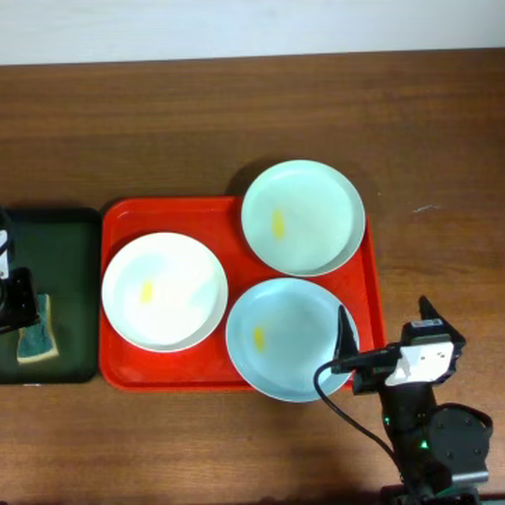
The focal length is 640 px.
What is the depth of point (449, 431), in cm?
60.3
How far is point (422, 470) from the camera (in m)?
0.645
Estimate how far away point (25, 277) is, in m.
0.762
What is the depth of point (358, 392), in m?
0.747
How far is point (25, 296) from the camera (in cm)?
75.4
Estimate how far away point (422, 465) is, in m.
0.636
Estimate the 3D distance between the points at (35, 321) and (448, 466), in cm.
46.6
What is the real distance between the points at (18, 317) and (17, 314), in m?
0.004
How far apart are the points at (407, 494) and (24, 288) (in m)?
0.473
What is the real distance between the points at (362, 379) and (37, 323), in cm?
38.1
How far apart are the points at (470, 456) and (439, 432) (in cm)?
3.3
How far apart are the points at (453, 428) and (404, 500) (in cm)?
10.1
